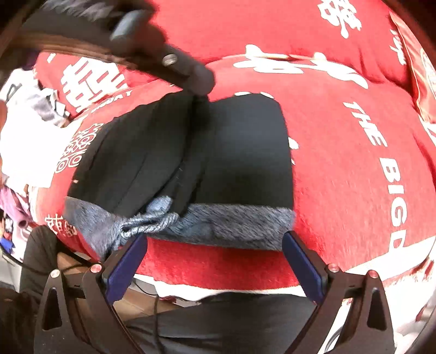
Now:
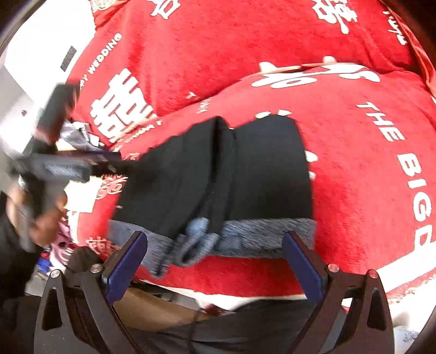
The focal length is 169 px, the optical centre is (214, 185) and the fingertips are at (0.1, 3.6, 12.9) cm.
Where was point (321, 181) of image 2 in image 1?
[303, 172]
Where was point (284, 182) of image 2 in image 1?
[263, 166]
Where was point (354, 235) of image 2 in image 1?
[332, 231]
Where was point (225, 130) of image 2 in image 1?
[203, 103]
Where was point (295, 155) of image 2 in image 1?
[277, 139]
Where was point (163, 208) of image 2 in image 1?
[121, 185]
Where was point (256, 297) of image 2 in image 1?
[224, 290]
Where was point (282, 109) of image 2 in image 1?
[264, 92]
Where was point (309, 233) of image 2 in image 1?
[290, 225]
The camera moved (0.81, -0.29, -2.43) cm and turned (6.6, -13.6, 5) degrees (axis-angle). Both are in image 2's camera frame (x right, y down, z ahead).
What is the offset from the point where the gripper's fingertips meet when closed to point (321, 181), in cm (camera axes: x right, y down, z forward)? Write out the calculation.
In image 1: (303, 172)
Lens distortion: too large to triangulate
Depth ~ 16.5 cm
Right of the camera ~ 12.4 cm
Down from the camera ~ -0.5 cm
Offset = (right, down, depth) - fingertips = (12.4, -0.5, 16.5) - (0.1, 3.6, 12.9) = (12.3, -4.1, 3.6) cm
Is that point where the fingertips would close? no
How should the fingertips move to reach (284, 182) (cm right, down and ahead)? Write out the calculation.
In image 1: (263, 166)
Lens distortion: too large to triangulate
Depth ~ 15.3 cm
Right of the camera ~ 6.8 cm
Down from the camera ~ -0.4 cm
Offset = (right, down, depth) - fingertips = (6.8, -0.4, 15.3) - (0.1, 3.6, 12.9) = (6.7, -4.0, 2.4) cm
Is that point where the fingertips would close? no
